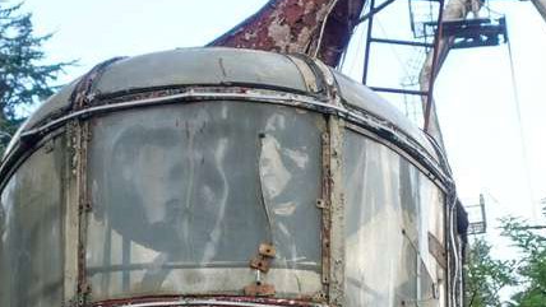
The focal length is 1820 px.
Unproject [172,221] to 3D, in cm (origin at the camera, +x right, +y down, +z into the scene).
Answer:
(-55, 37, 1000)

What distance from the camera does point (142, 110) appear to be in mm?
10429

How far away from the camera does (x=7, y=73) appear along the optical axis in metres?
22.7

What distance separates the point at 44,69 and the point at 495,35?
68.7 feet

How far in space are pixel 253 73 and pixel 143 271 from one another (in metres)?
1.40

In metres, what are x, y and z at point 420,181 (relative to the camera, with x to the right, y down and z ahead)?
(0.90, 0.17, 11.11)

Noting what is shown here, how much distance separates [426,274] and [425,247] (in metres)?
0.16

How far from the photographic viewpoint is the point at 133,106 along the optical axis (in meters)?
10.4

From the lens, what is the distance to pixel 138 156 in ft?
33.7

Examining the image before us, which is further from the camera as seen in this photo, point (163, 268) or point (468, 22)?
point (468, 22)

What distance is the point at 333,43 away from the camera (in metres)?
14.7

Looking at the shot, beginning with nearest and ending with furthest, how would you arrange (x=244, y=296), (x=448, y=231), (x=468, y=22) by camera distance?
(x=244, y=296) → (x=448, y=231) → (x=468, y=22)

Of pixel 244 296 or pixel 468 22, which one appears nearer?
pixel 244 296

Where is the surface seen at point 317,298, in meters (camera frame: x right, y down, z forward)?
(0.24, 0.80, 9.97)

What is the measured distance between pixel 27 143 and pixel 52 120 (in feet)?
1.01

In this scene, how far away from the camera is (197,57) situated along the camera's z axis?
10.7 metres

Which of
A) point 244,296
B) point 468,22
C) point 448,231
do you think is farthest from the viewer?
point 468,22

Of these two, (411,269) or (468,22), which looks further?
(468,22)

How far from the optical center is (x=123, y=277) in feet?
32.7

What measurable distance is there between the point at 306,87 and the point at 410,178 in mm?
923

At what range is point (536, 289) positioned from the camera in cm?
2654

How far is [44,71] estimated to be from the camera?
22.8 m

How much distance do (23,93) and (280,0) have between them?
9591 mm
